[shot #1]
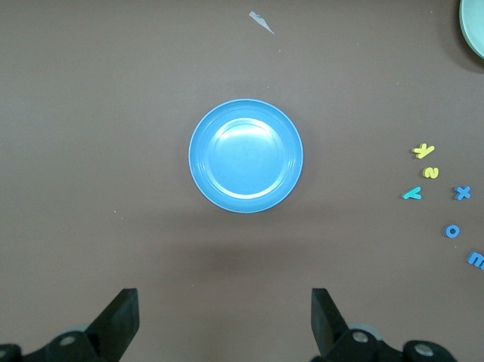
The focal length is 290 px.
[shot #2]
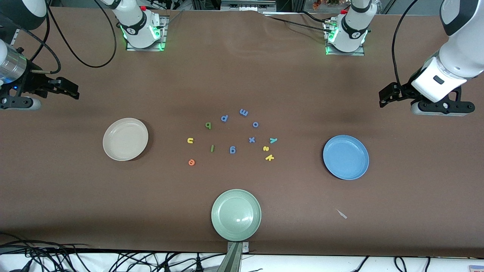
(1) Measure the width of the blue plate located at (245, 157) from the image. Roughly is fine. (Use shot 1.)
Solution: 20 cm
